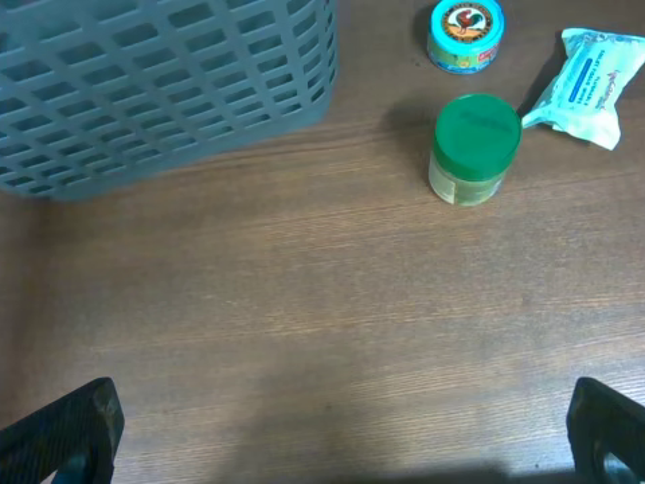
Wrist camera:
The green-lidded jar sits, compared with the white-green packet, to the left in the photo.
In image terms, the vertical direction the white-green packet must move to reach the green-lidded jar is down.
